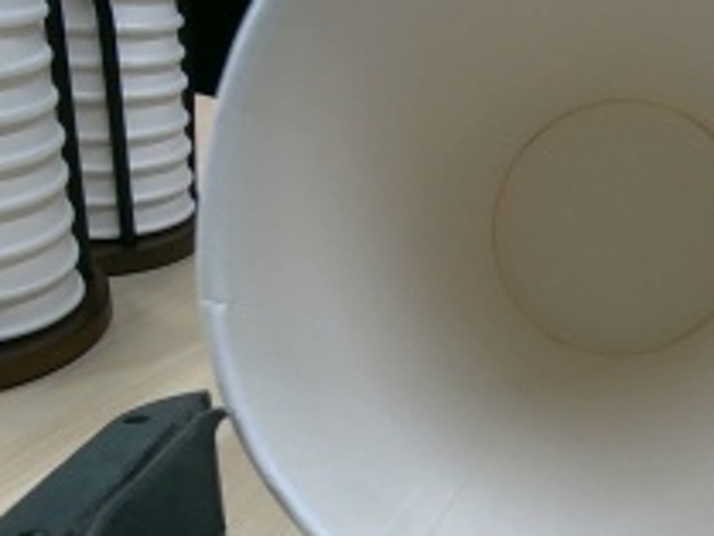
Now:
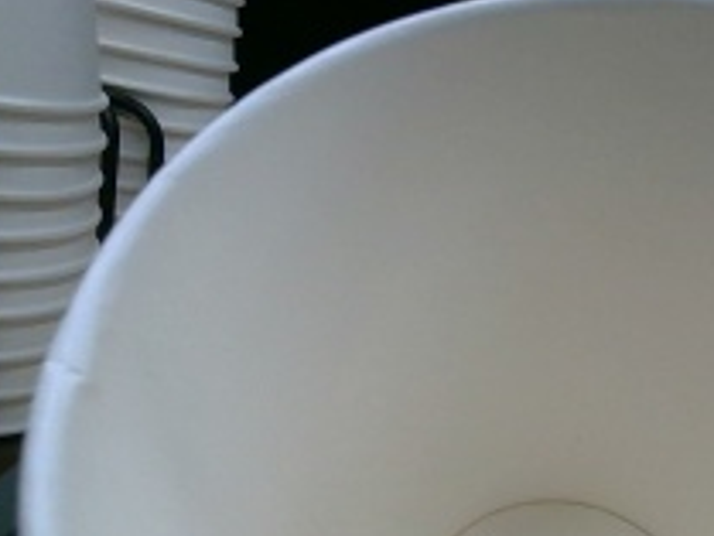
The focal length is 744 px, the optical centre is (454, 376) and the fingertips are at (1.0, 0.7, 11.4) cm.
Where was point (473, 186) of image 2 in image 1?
out of view
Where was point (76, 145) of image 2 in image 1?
[14, 11]
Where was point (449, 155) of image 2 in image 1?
out of view
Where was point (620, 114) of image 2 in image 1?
out of view
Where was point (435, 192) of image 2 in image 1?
out of view
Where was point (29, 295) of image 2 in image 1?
out of view
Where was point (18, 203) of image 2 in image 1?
out of view
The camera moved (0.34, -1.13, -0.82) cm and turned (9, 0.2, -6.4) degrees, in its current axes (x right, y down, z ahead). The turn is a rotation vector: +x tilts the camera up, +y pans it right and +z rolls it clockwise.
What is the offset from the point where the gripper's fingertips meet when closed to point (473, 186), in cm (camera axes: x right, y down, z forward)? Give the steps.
Match in image 1: out of view, so can't triangulate
Depth ≈ 8.4 cm
Right of the camera = (x - centre x) · depth / focal length = (473 - 454) · 8.4 / 744 = 0.2 cm
Down from the camera = (y - centre y) · depth / focal length = (186 - 376) · 8.4 / 744 = -2.1 cm
From the fingertips = (right, down, depth) - fingertips = (0.2, -2.1, 8.4) - (1.0, 0.7, 11.4) = (-0.8, -2.8, -3.0) cm
Between the fingers? no
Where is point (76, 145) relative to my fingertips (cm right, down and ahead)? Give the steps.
Match in image 1: (14, 11)
Lens distortion: small
With the camera's turn undone = (14, 11) rotated by (-9, -0.2, 6.4) degrees = (74, 103)
Shift in y = 103 - 145 = -42 px
Pixels from centre = 103 - 376 = -273 px
Depth = (focal length · move down - pixels from centre · move ahead) / shift = (744 · (-1.13) - (-273) · (-0.82)) / (-42) = (-840.72 - 223.86) / (-42) = -1064.58 / (-42) = 25.3 cm
Right of the camera = (x - centre x) · depth / focal length = (76 - 454) · 25.3 / 744 = -12.9 cm
Down from the camera = (y - centre y) · depth / focal length = (145 - 376) · 25.3 / 744 = -7.9 cm
From the fingertips = (right, down, depth) - fingertips = (-12.9, -7.9, 25.3) - (1.0, 0.7, 11.4) = (-13.9, -8.6, 13.9) cm
Between the fingers? no
